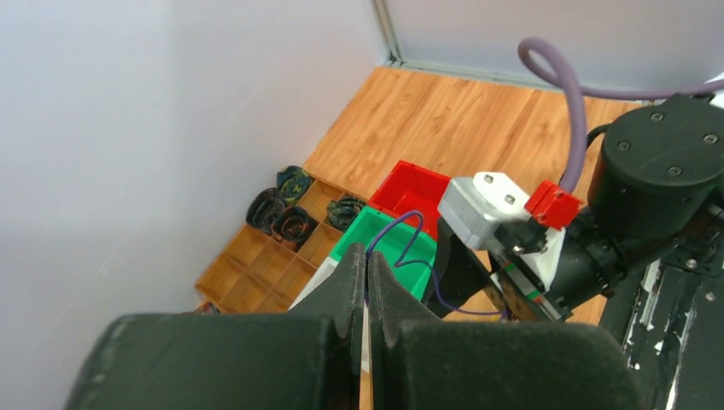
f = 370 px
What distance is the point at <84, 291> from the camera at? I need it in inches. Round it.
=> 24
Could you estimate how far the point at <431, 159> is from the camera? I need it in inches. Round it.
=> 32
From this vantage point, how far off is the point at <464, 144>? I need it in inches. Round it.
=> 32
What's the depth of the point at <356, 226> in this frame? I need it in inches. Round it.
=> 28
